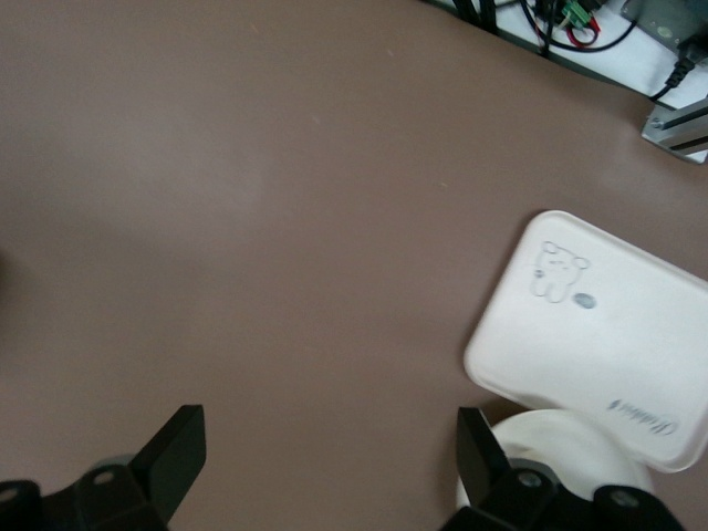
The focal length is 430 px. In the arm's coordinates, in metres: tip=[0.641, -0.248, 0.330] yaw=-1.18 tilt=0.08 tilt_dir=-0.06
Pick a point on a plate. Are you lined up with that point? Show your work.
Plate: pixel (564, 454)
Spot straight below the gripper: (339, 320)
Error right in the picture ≈ 0.261 m
Error up in the picture ≈ -0.163 m
Picture right, in the arm's axes = (cos(yaw), sin(yaw)) = (cos(-1.18), sin(-1.18)) = (0.381, -0.925)
Picture up, in the arm's axes = (-sin(yaw), cos(yaw)) = (0.925, 0.381)
Move = error right × picture right + error up × picture up = 0.261 × (0.381, -0.925) + (-0.163) × (0.925, 0.381) = (-0.051, -0.304) m
Target = tip + move = (0.641, -0.248) + (-0.051, -0.304) = (0.590, -0.552) m
Length of the move = √((-0.051)² + (-0.304)²) = 0.308 m
Lined up (within 0.02 m)? 0.308 ≥ 0.02, so no
